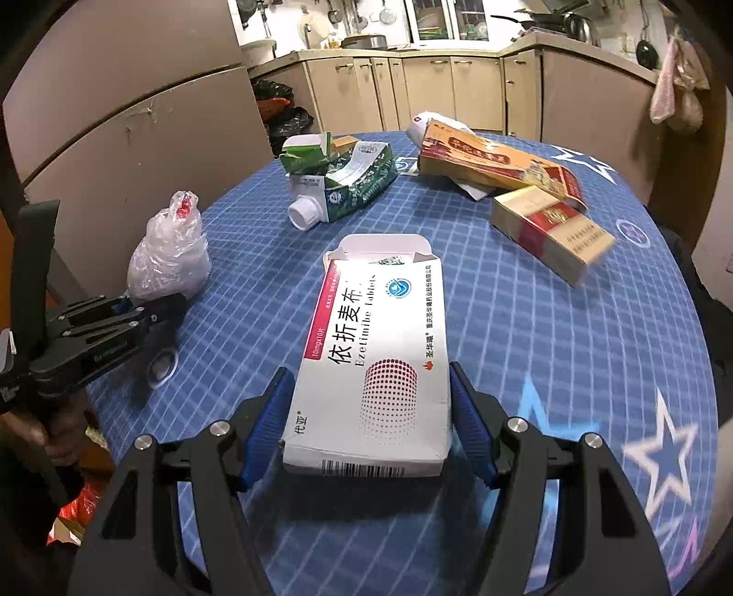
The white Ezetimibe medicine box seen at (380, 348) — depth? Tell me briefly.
About 11.7 centimetres.
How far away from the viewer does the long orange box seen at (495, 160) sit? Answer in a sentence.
Its depth is about 21.4 centimetres.
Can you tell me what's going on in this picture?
A gripper with blue pads is positioned around a white medicine box above a blue patterned tabletop in a kitchen, with other boxes, a crumpled green carton and a plastic bag nearby.
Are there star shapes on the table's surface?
Yes, there are several.
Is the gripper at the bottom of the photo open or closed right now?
It is partly open, with its blue-padded jaws on either side of a white box.
